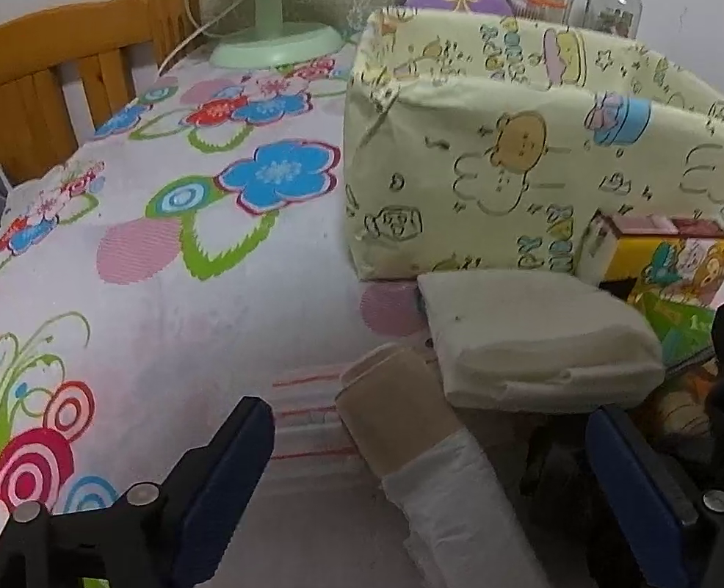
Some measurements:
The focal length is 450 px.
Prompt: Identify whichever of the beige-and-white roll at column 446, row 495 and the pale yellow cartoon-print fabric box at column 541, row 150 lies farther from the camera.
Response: pale yellow cartoon-print fabric box

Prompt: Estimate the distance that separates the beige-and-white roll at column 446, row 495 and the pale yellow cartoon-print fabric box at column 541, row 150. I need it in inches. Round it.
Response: 5

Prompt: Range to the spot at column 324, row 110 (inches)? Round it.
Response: 14

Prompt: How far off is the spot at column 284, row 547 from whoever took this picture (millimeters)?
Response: 130

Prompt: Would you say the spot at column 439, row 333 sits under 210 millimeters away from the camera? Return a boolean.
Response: True

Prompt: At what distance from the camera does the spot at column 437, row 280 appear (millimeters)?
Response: 185

